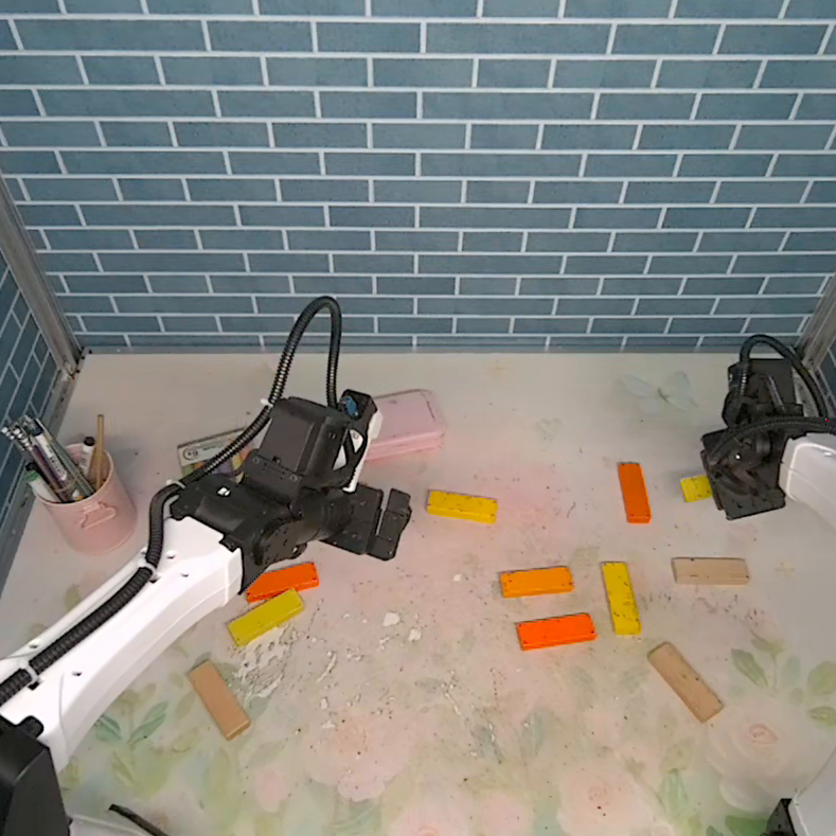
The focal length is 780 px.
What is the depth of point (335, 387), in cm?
73.1
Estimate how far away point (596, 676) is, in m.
0.908
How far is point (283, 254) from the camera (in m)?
1.134
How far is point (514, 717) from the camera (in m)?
0.876
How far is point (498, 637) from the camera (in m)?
0.937
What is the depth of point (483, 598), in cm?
96.8
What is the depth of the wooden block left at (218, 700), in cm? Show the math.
Physical size ≈ 9.4 cm
Opposite edges: (196, 666), (240, 733)
Size in the image = √((240 − 196)² + (733 − 666)²) = 80 px
Distance = focal length × physical size / size in the image = 780 × 9.4 / 80 = 91.7 cm
